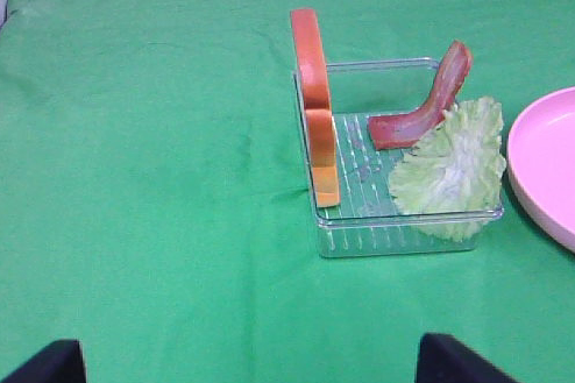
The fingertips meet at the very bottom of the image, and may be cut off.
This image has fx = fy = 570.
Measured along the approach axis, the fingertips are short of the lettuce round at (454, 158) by 35.1 centimetres.
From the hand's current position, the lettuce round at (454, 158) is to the right.
